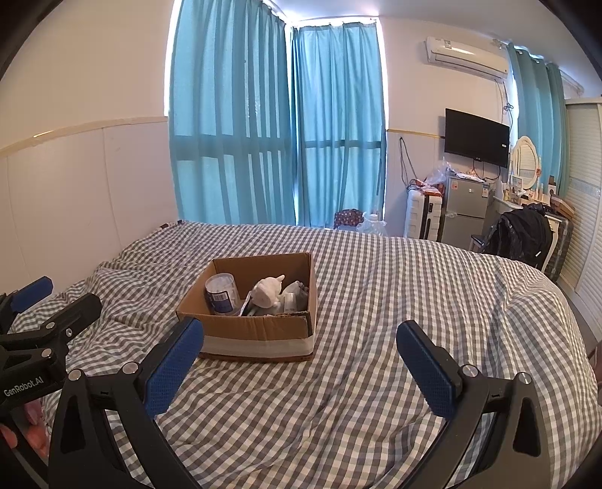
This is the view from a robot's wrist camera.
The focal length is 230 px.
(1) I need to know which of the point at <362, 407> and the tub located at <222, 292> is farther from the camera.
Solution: The tub located at <222, 292>.
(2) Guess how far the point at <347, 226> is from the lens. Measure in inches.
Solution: 87.9 in.
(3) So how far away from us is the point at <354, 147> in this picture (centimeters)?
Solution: 213.7 cm.
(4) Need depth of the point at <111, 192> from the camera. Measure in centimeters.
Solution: 60.0 cm.
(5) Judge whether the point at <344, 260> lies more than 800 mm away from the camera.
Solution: No.
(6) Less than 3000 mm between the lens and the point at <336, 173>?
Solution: Yes.
